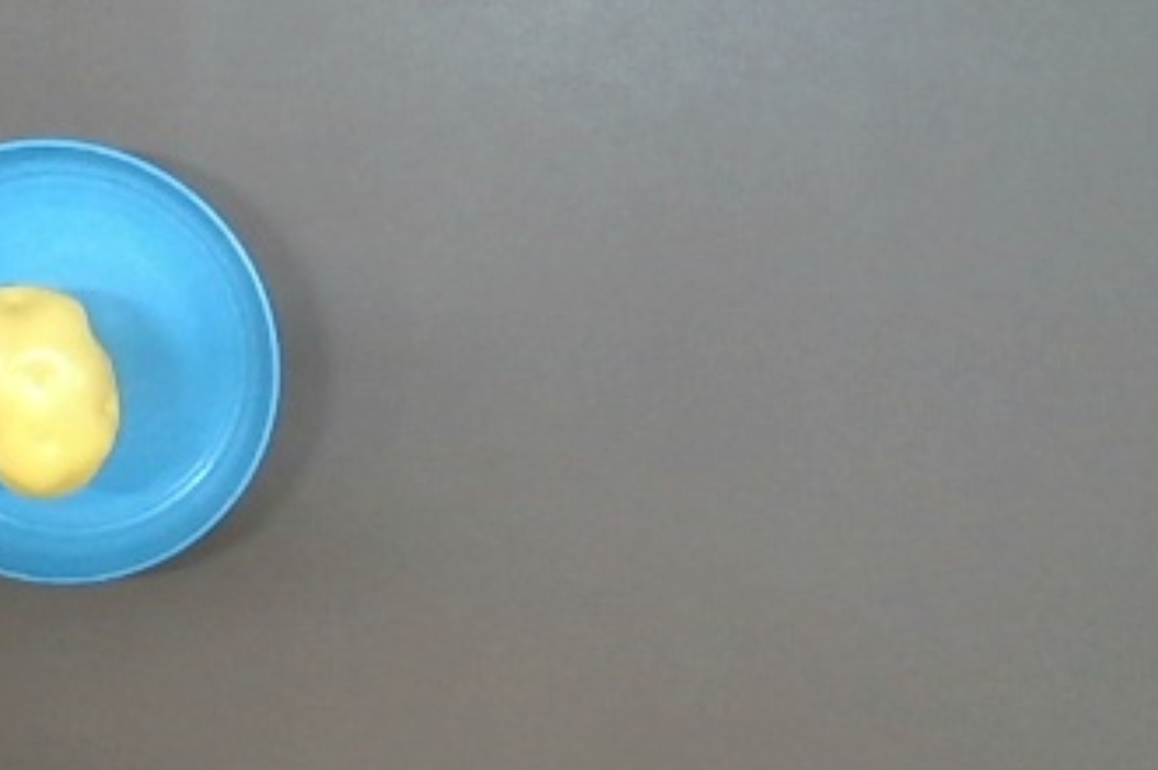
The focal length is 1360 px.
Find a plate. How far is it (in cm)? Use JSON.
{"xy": [89, 222], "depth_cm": 59.7}
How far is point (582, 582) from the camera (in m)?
0.64
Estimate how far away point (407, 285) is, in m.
0.61
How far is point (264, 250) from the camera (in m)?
0.61
